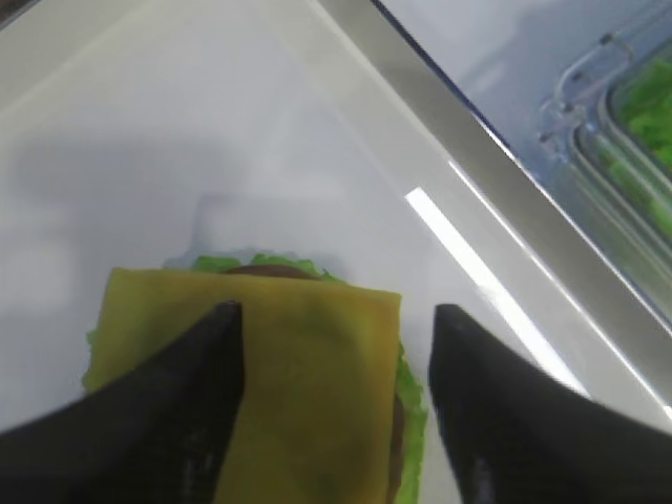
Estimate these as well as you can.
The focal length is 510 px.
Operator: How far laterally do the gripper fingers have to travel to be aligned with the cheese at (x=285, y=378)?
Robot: left 1.4 centimeters
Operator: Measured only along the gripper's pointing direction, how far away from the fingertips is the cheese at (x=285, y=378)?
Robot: 1.1 centimeters
